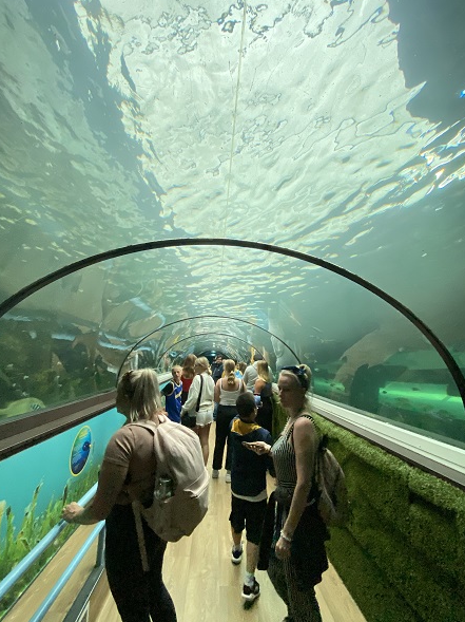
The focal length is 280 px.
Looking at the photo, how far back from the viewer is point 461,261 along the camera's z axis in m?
6.06

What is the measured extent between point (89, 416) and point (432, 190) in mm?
6207

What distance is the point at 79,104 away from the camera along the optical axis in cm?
280

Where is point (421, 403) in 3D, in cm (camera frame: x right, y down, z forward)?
(390, 194, 588)

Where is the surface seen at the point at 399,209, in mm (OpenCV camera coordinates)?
(3053, -1840, 5344)

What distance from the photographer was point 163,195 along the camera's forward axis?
4134mm

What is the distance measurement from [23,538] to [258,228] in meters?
4.73

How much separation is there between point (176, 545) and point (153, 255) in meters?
4.54

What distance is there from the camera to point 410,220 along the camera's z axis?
18.4 ft

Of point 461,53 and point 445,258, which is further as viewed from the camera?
point 445,258

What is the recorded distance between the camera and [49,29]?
229 cm

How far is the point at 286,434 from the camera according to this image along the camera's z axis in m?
2.06

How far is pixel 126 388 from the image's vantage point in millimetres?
1791

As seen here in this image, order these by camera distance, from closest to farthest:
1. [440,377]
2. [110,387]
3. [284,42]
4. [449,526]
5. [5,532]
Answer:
1. [449,526]
2. [5,532]
3. [284,42]
4. [440,377]
5. [110,387]

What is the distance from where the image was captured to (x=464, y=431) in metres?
5.14

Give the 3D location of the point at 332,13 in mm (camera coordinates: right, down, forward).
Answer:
(826, -2451, 2463)

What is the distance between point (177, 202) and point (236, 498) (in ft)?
12.9

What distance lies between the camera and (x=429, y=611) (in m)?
1.75

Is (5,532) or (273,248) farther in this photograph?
(273,248)

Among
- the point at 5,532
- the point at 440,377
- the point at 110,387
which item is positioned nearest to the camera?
the point at 5,532

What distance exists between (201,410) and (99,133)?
423cm

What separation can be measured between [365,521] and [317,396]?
402 centimetres

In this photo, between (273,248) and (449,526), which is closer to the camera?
(449,526)
